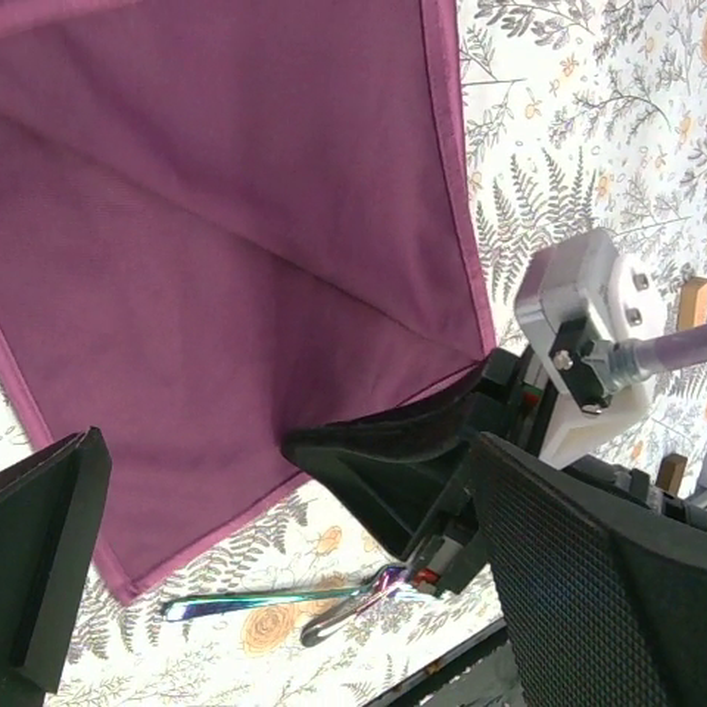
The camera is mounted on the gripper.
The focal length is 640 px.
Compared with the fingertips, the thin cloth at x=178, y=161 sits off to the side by forty-two millimetres left.
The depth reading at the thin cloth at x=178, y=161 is two hundred forty-four millimetres.
